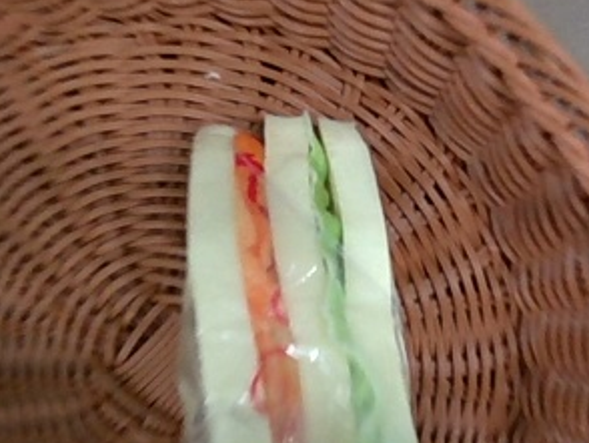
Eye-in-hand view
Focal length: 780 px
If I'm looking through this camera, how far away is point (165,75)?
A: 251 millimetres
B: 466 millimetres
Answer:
A
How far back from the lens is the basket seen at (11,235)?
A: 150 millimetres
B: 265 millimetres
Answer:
B
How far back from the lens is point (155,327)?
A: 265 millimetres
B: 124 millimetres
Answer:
A
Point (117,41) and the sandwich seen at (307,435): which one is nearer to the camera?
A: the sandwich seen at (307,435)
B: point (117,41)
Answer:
A
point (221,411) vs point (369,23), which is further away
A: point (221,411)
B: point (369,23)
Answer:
B
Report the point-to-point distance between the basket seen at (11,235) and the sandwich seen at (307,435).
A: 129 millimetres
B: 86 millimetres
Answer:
A
